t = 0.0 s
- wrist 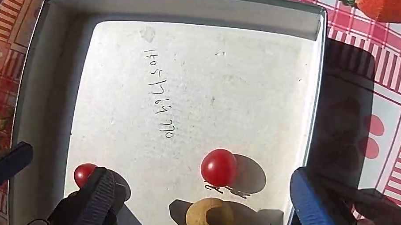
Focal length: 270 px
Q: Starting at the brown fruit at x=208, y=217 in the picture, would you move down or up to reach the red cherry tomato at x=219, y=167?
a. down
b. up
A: b. up
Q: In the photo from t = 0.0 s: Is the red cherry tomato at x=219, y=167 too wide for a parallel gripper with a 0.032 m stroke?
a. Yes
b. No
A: b. No
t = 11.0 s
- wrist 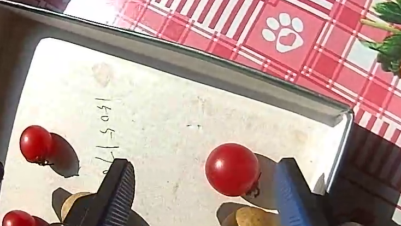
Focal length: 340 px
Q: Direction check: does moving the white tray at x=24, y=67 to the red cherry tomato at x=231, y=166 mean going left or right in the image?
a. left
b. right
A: b. right
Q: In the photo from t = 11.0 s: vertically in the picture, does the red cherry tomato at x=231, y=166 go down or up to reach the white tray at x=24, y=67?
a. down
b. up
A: b. up
